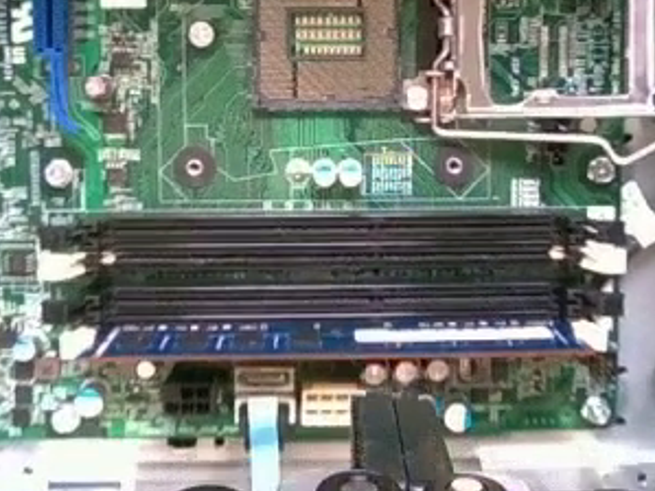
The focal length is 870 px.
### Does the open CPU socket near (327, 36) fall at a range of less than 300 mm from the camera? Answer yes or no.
yes

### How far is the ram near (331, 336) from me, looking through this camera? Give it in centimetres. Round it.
roughly 24 cm

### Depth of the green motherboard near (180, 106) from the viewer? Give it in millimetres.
roughly 246 mm

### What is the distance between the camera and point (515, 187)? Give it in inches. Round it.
roughly 10 in

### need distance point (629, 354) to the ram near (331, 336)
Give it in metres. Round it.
roughly 0.10 m

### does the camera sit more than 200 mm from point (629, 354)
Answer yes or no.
yes

